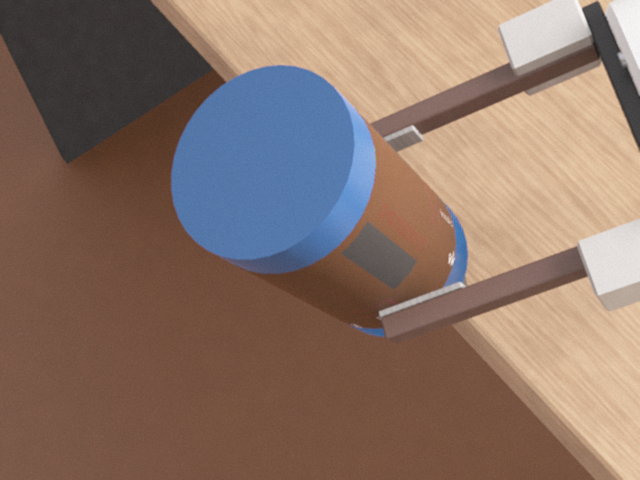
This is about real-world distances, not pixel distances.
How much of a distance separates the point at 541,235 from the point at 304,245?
1.093 ft

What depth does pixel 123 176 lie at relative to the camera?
1619 millimetres

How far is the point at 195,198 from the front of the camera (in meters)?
0.264

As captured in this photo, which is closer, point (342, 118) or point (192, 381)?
point (342, 118)

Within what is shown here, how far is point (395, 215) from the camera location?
274 millimetres

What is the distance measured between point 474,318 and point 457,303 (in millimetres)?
239

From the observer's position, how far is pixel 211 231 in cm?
25.8

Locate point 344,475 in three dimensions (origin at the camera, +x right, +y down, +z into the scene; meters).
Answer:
(0.037, 0.353, 1.402)

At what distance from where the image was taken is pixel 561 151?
0.577 meters

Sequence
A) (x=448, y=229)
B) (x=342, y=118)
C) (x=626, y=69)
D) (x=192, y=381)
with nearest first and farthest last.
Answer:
(x=342, y=118) → (x=626, y=69) → (x=448, y=229) → (x=192, y=381)

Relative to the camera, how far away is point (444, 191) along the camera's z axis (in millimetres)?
565

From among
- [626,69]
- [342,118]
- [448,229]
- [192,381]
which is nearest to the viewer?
[342,118]

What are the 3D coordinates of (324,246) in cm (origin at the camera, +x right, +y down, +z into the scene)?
(0.1, 0.2, 25.3)

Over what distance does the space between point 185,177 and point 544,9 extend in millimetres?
132

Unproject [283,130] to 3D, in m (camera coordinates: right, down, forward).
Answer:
(-0.010, -0.030, 0.258)

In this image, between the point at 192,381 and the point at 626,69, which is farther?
the point at 192,381

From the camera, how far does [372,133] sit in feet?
0.873

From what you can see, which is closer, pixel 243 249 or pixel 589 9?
pixel 243 249

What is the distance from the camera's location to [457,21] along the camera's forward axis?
2.030ft

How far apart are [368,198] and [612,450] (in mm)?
307

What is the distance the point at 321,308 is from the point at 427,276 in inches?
1.43

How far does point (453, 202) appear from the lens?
0.562 metres

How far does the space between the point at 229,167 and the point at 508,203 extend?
0.330 meters
